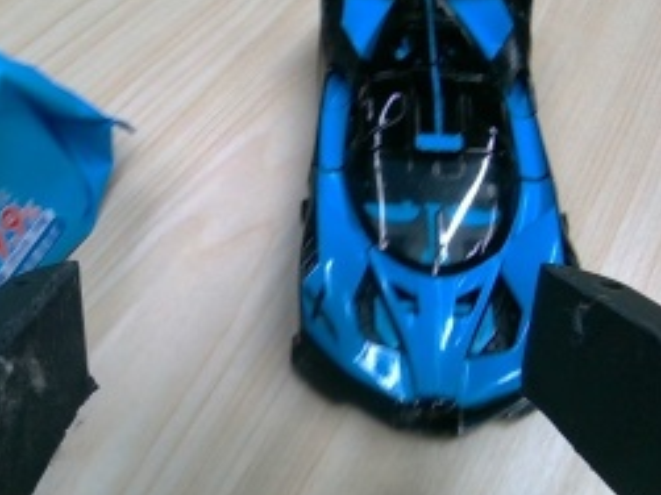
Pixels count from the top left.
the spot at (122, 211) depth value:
0.176 m.
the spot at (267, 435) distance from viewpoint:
0.141 m.
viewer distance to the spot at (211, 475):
0.134 m.
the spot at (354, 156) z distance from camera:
0.156 m.
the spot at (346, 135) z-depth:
0.161 m.
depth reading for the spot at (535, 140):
0.165 m.
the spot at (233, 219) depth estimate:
0.175 m.
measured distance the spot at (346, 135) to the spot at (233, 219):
0.043 m.
